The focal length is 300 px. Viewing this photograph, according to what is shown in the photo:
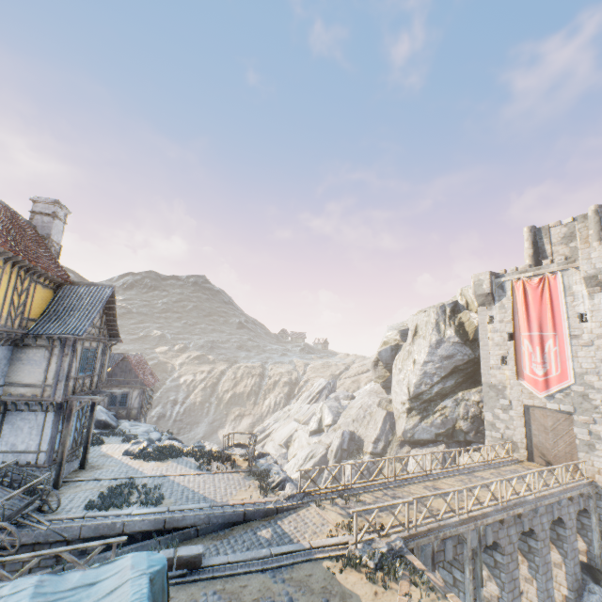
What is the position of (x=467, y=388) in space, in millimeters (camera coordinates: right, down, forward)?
(15627, 8143, 28172)

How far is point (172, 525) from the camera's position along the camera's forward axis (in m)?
12.0

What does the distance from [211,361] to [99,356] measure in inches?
2420

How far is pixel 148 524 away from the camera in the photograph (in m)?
11.7

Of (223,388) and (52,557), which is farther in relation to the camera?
(223,388)

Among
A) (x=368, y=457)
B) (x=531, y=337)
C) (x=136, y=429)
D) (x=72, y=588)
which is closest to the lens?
(x=72, y=588)

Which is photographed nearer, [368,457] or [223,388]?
[368,457]

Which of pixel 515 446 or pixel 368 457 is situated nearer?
pixel 515 446

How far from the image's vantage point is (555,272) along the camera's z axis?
21.8 m

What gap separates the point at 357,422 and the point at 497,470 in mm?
19467

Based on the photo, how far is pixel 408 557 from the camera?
10320 millimetres

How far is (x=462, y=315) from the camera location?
101 feet

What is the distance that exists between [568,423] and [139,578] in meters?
26.1

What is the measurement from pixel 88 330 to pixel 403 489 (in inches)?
735

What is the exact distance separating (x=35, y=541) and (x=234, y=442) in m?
11.3

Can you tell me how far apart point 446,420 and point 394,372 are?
9.17 m

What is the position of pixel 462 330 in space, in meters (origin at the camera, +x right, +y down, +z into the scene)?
(15.94, 2.93, 29.75)

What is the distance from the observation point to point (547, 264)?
73.5ft

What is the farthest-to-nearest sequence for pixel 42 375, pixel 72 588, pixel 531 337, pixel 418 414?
pixel 418 414 > pixel 531 337 > pixel 42 375 > pixel 72 588

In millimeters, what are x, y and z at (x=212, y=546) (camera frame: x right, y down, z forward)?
(-3424, 9438, 11594)

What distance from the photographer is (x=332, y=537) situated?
11.1 m

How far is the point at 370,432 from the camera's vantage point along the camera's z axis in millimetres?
35125

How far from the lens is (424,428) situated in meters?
29.4
